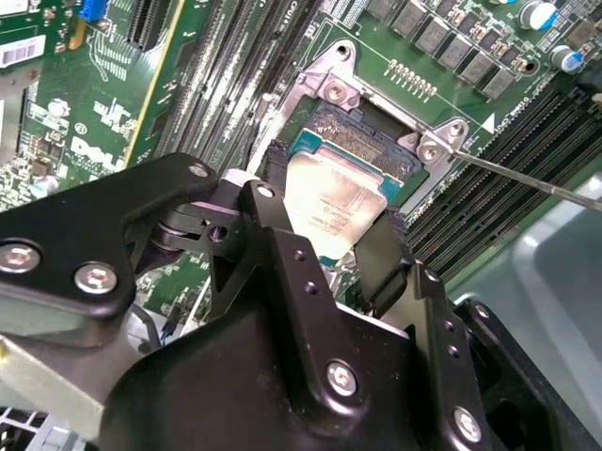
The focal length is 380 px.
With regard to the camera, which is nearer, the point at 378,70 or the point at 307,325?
the point at 307,325

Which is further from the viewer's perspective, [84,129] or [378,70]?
[84,129]

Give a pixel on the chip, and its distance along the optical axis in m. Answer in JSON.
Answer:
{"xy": [329, 214], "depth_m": 0.151}

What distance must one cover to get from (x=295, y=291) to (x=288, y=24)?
105 millimetres

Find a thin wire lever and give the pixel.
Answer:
(527, 181)

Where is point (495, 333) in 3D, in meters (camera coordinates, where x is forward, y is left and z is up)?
(0.105, -0.055, -0.031)

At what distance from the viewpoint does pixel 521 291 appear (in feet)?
0.549

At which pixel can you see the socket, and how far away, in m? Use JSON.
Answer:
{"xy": [356, 127], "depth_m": 0.152}

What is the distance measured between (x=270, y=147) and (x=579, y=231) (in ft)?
0.450

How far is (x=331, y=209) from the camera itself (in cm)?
14.9

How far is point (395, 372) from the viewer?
7.9 centimetres

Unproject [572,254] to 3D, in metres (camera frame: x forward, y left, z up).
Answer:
(0.157, -0.116, -0.013)

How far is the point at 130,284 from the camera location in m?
0.064

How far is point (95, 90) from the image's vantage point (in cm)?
15.6

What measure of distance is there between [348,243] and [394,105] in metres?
0.059

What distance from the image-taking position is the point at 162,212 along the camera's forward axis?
3.55 inches

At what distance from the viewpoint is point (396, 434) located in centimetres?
6.6

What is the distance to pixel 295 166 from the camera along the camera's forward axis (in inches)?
5.44

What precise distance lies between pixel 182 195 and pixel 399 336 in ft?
0.209
